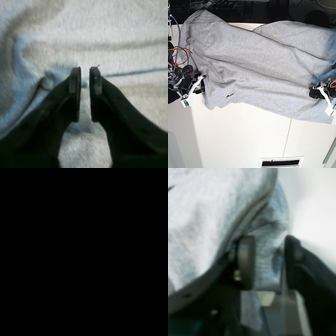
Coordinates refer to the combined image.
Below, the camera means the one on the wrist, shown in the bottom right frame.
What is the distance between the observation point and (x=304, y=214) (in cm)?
11.7

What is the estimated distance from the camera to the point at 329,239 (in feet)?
0.37

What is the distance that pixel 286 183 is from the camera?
0.12m

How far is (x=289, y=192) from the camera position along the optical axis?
12.1 centimetres

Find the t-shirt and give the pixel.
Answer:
[177, 226]

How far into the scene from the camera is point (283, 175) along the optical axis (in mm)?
121

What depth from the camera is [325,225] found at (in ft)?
0.37

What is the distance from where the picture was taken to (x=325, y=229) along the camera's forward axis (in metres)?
0.11

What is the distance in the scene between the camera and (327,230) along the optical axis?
11.2 cm
